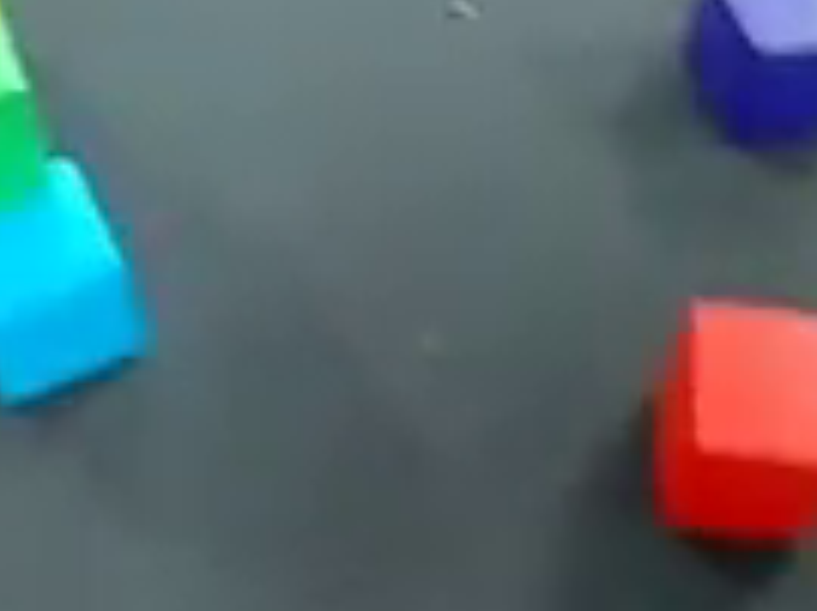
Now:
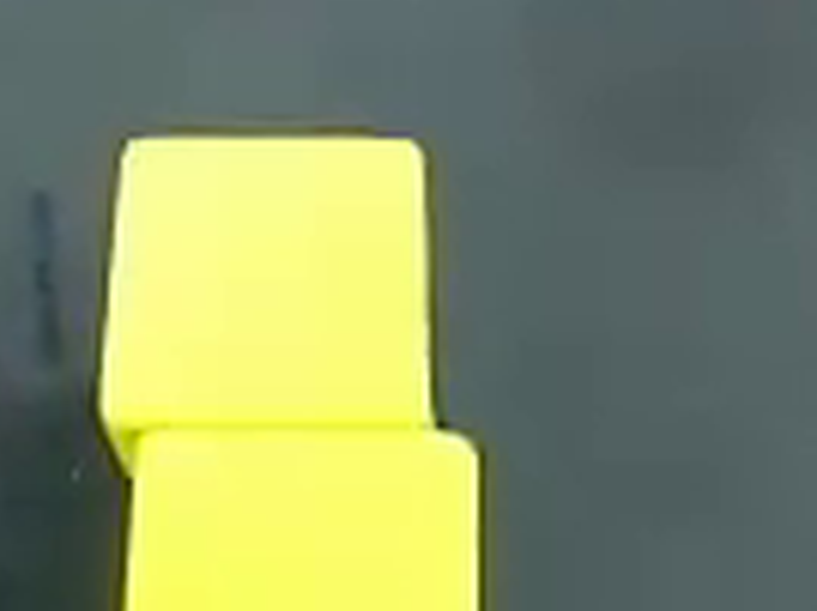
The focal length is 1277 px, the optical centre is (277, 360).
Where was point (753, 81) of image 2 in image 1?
out of view
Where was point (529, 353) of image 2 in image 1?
[73, 4]
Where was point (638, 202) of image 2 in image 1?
out of view
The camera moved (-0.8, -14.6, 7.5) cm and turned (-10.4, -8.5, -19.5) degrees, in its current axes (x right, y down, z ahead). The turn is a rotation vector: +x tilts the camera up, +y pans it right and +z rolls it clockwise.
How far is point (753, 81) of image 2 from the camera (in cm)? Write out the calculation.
In image 1: out of view, so can't triangulate
Depth by eye ≈ 23.3 cm
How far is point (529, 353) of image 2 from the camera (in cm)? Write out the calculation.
In image 1: (73, 4)
Lens distortion: too large to triangulate
Depth by eye ≈ 21.3 cm
